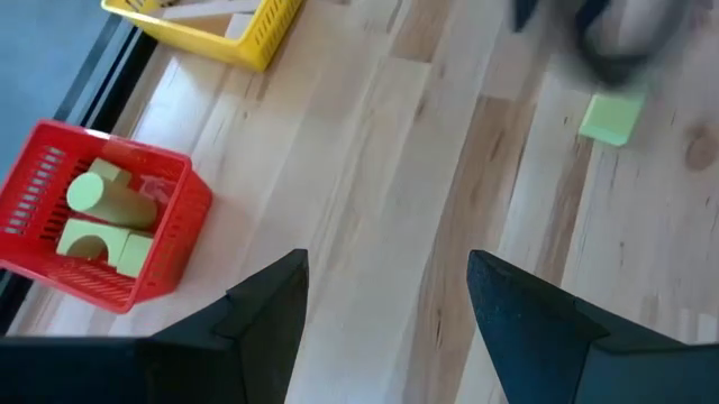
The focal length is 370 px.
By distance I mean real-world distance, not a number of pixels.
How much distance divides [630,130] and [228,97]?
1.061ft

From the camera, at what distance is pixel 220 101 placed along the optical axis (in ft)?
1.10

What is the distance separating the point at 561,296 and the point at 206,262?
0.28 m

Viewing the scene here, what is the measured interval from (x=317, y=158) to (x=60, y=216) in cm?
23.4

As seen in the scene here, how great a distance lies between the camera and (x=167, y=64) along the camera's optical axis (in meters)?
0.36

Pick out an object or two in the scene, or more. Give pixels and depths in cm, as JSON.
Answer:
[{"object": "green block", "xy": [613, 118], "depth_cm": 25.1}]

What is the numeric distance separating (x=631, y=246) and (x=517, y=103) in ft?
0.42

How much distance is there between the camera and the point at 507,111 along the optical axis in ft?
0.92

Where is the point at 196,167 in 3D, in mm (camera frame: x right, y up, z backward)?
(-147, 33, -321)

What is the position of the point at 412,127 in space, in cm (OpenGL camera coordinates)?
(4.1, 6.3, -29.3)

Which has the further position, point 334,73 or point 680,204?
point 334,73

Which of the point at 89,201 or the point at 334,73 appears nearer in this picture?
the point at 89,201

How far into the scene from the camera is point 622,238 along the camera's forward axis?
0.798 feet

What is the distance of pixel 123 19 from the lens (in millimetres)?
362

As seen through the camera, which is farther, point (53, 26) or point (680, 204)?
point (53, 26)

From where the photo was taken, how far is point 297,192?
297 millimetres

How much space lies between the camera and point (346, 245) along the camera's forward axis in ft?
0.91

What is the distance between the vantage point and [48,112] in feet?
4.71
